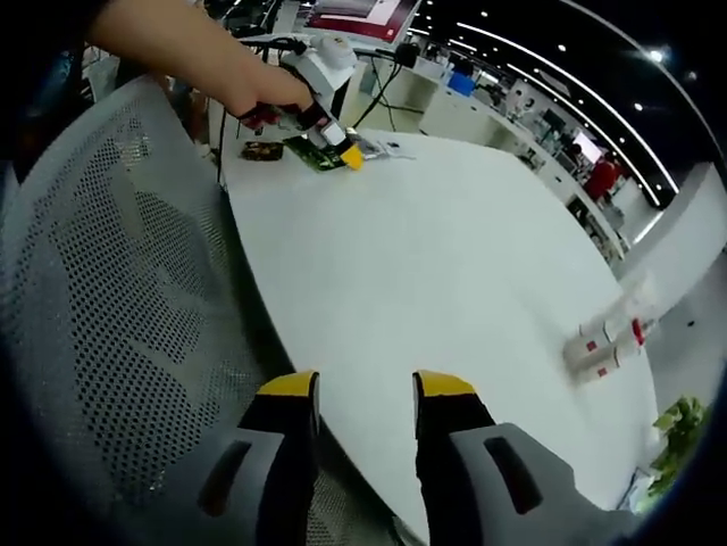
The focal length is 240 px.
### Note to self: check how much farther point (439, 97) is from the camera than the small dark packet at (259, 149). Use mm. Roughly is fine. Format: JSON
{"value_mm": 1984}

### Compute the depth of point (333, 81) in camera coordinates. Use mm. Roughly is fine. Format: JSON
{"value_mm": 215}

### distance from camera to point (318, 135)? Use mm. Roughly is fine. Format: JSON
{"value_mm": 270}

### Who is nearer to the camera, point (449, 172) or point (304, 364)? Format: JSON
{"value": "point (304, 364)"}

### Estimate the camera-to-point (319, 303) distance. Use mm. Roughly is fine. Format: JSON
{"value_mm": 206}

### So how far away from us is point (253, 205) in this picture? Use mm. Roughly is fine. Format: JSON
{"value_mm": 246}

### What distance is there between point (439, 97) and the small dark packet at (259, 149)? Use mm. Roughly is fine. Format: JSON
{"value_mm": 2943}

